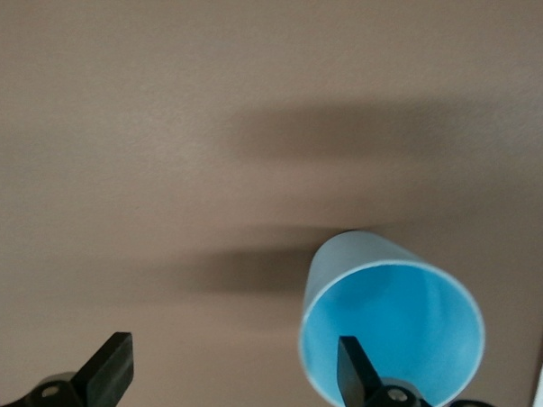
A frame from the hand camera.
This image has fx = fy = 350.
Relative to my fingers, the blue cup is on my right.
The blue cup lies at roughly 0.196 m from the camera.
